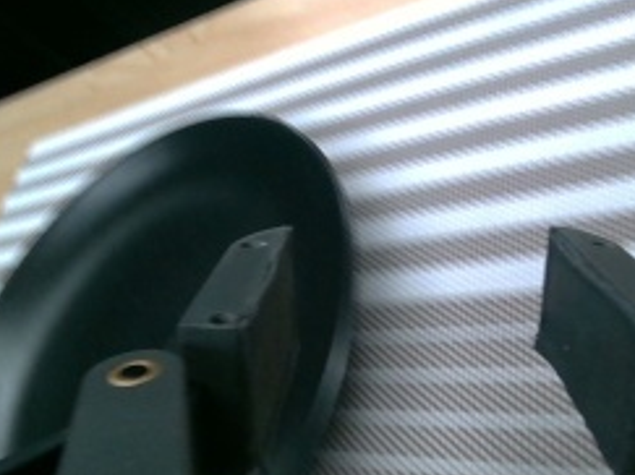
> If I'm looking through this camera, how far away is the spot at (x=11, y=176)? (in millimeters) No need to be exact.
437 mm.
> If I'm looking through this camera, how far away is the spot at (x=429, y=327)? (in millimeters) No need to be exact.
177 mm.
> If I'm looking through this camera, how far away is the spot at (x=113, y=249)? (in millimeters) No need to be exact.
281 mm.
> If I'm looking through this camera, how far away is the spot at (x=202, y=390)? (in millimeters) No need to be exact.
76 mm.
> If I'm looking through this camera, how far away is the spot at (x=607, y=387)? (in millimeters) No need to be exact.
77 mm.
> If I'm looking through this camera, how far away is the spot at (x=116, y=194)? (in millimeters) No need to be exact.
283 mm.
